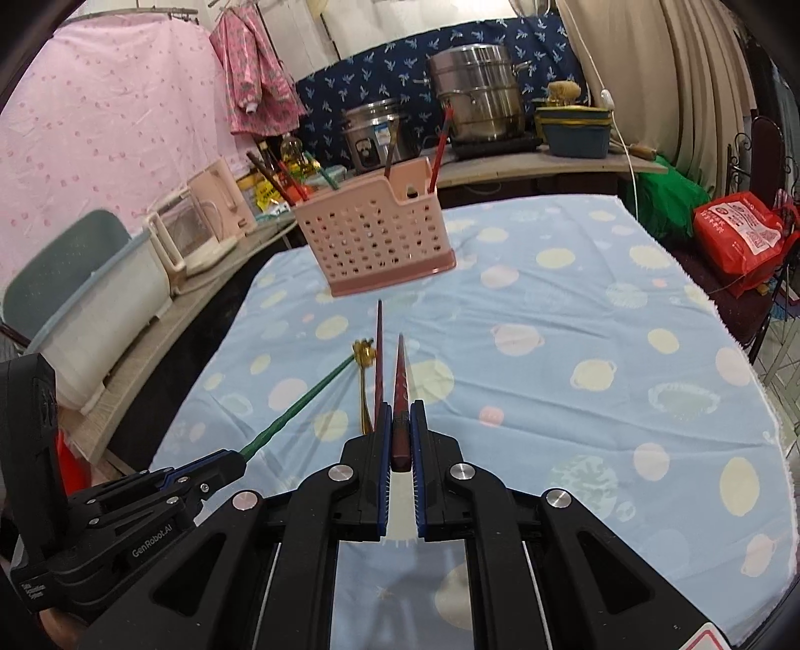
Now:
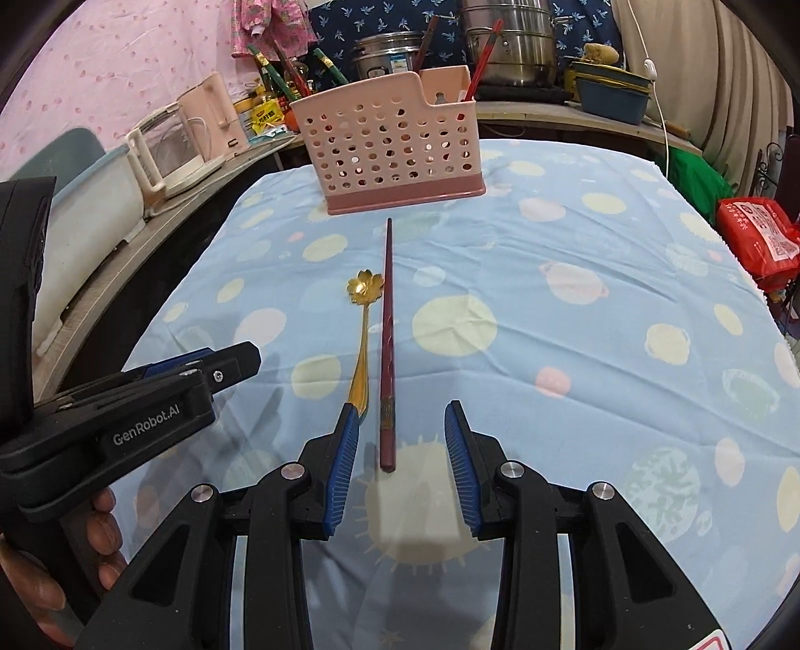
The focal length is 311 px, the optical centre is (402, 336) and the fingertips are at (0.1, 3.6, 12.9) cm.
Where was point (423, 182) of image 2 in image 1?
[404, 265]
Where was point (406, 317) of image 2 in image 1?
[391, 380]
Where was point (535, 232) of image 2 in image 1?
[490, 299]
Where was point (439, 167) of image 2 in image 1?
[415, 251]
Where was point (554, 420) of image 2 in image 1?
[491, 442]
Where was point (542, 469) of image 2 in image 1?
[494, 472]
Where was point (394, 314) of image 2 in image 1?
[383, 378]
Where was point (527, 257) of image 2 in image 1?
[481, 323]
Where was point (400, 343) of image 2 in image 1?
[387, 399]
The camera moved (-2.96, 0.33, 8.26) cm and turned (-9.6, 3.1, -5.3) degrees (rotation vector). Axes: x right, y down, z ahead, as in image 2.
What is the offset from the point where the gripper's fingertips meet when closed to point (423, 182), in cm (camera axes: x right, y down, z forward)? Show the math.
Same point in image 1: (404, 265)
Lens distortion: too large to triangulate
Estimated depth ~ 29.9 cm
Right of the camera ~ 2.3 cm
Down from the camera ~ -16.2 cm
Offset = (right, down, depth) - fingertips = (2.3, -16.2, 29.9) - (0.1, 3.6, 12.9) = (2.2, -19.8, 17.0) cm
Would closing now pinch that exact spot? no
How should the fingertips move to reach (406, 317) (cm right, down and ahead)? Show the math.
Same point in image 1: (391, 380)
Lens distortion: small
Without the rotation = (391, 380) rotated by (9.6, -3.1, 5.3) degrees = (373, 326)
Disparity in x = 373 - 406 = -33 px
Pixels from centre = 373 - 402 = -29 px
Depth = (focal length * move right - pixels from centre * move ahead) / disparity = (311 * (-2.96) - (-29) * 8.26) / (-33) = (-920.56 - (-239.54)) / (-33) = -681.02 / (-33) = 20.6 cm
Right of the camera = (x - centre x) * depth / focal length = (406 - 402) * 20.6 / 311 = 0.3 cm
Down from the camera = (y - centre y) * depth / focal length = (317 - 336) * 20.6 / 311 = -1.3 cm
Offset = (right, down, depth) - fingertips = (0.3, -1.3, 20.6) - (0.1, 3.6, 12.9) = (0.2, -4.9, 7.7) cm
Would closing now pinch that exact spot? no
